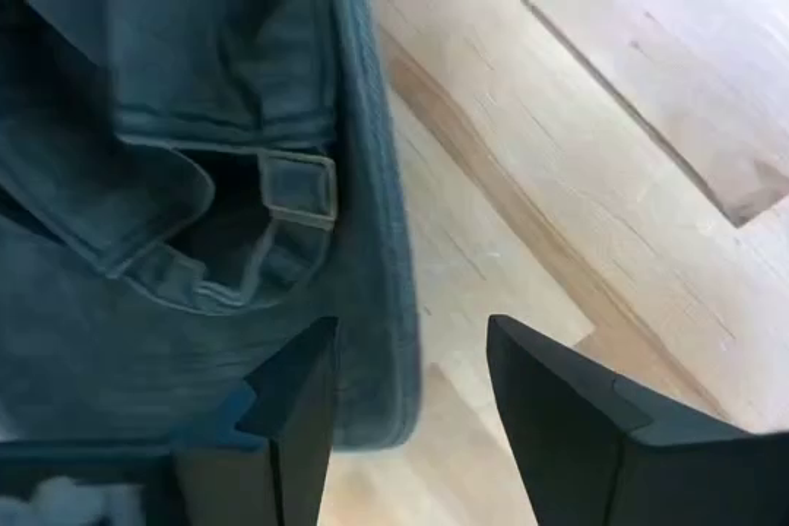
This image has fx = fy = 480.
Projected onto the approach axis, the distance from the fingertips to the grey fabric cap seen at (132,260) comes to 4.2cm.
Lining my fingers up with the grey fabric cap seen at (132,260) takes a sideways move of 8.8cm left.
